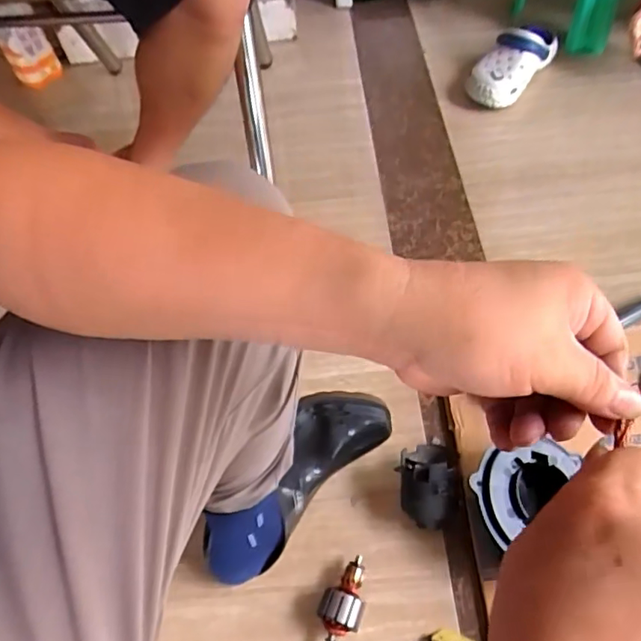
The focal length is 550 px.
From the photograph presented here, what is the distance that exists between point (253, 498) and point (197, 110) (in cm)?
60.2

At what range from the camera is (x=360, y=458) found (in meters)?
0.74

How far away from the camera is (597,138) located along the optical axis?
1.10 metres

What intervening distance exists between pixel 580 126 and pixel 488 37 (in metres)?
0.39

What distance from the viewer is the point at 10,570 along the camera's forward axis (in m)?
0.32

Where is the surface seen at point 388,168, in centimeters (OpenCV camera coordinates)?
(15.1, -33.3, 122.8)

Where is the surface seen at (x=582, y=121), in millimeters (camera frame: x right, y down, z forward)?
(546, -414, 1142)

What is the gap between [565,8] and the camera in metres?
1.36

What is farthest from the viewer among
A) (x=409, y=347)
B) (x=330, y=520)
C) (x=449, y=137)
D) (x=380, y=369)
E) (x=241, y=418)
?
(x=449, y=137)

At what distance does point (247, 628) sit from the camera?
63.5cm

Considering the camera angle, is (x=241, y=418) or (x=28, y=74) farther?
(x=28, y=74)

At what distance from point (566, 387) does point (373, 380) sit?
1.942ft

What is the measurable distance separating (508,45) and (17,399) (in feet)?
4.01

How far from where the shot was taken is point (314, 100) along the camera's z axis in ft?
4.17

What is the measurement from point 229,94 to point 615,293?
813 millimetres

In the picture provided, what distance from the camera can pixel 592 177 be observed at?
3.421 feet

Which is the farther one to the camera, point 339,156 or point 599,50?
point 599,50

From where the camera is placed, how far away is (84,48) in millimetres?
1358

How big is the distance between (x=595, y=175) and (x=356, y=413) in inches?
28.11

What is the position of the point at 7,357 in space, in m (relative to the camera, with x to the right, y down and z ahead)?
(-0.183, 0.022, 0.335)

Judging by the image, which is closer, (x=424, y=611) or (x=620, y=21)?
(x=424, y=611)

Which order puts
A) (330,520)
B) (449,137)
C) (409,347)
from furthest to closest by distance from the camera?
(449,137), (330,520), (409,347)

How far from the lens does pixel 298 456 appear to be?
0.69 meters
